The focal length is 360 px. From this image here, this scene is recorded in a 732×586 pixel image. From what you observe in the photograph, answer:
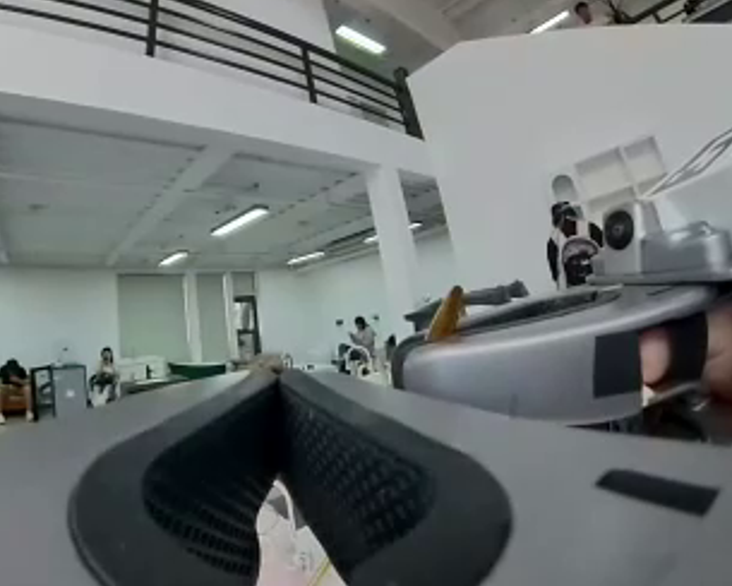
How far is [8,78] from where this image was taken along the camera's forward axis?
1.071m

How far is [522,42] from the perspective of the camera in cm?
312.3

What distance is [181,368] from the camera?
5.994 meters

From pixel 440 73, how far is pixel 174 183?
3.215m

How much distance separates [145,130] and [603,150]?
3.669 meters

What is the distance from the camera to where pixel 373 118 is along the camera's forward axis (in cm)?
410.5

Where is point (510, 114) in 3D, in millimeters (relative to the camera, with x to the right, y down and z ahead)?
(1508, -1684, 3334)

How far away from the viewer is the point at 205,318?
20.541 feet

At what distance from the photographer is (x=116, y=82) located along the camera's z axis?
1.534m

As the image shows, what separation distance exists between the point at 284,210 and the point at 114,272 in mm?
3802

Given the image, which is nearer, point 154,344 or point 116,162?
point 116,162

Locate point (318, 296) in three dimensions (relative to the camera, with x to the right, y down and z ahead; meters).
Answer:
(-0.946, 0.088, 7.346)

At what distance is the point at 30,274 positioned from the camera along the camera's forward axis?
4683 mm

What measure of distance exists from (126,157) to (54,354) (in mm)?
4835

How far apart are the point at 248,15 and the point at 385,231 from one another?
2561 millimetres

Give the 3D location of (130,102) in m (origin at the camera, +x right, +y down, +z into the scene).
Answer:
(-1.349, -1.078, 1.610)

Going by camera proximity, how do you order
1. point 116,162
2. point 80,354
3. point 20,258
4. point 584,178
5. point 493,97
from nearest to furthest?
point 116,162 → point 584,178 → point 493,97 → point 20,258 → point 80,354

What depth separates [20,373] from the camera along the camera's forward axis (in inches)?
170.32

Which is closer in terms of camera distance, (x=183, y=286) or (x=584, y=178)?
(x=584, y=178)

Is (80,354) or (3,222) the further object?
(80,354)

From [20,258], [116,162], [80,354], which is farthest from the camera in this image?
[80,354]

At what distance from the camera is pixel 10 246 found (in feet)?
12.693

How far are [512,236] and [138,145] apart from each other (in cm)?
348.3
